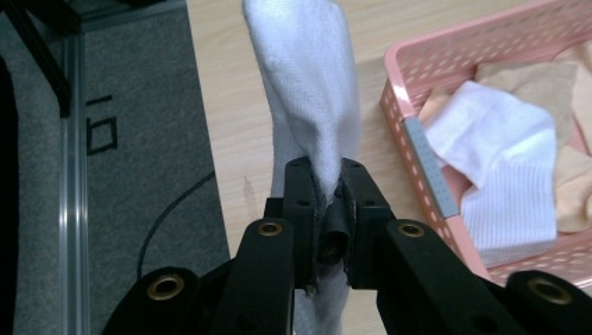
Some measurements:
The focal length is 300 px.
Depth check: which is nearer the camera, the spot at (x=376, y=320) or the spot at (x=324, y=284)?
spot at (x=324, y=284)

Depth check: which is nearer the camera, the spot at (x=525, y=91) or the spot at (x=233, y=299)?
spot at (x=233, y=299)

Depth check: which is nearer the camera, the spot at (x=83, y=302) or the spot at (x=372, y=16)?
spot at (x=372, y=16)

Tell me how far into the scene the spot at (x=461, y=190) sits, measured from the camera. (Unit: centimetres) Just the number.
29.2

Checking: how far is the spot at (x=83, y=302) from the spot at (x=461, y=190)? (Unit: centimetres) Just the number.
109.2

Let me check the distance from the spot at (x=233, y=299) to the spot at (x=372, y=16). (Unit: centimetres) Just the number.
37.8

